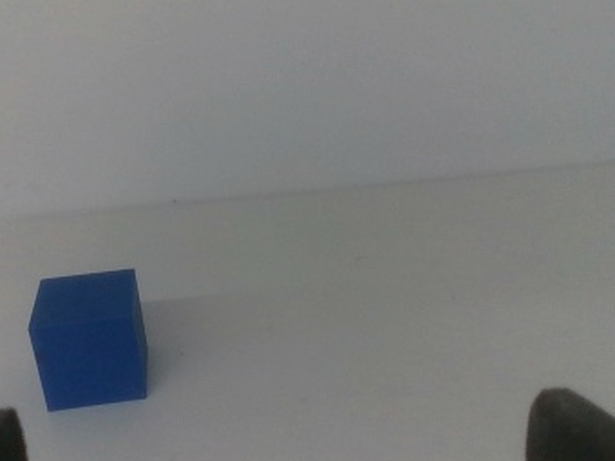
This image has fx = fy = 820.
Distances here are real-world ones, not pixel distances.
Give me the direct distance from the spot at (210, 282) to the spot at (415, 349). Approximately 15.1 cm.
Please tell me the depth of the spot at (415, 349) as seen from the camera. Approximately 44.6 cm.
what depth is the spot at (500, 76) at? Approximately 61.7 cm.
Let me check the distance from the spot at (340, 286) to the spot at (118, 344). Approximately 16.3 cm.
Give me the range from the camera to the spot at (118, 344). Approximately 40.0 cm.
